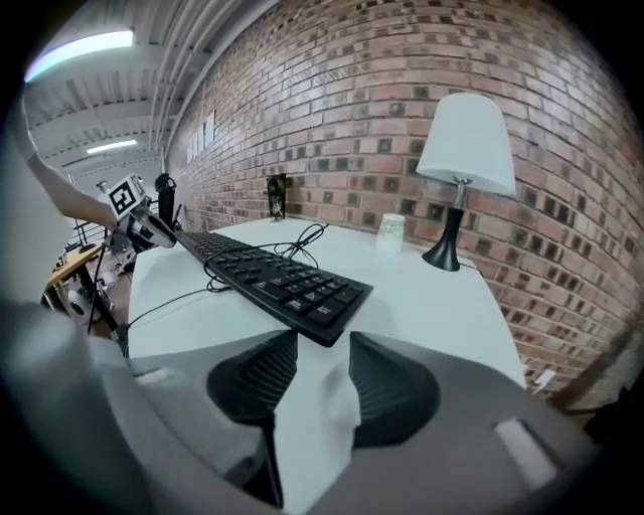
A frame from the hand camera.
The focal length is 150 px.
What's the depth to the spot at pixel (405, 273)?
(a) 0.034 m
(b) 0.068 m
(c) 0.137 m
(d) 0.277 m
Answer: (d) 0.277 m
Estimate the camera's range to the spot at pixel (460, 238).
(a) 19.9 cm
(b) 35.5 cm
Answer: (b) 35.5 cm
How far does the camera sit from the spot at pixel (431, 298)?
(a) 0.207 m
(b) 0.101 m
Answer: (a) 0.207 m
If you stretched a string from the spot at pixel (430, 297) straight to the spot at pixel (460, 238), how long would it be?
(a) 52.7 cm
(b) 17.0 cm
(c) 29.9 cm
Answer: (c) 29.9 cm
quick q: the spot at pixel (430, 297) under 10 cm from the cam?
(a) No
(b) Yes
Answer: (a) No
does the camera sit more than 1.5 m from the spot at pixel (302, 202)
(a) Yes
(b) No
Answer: (b) No
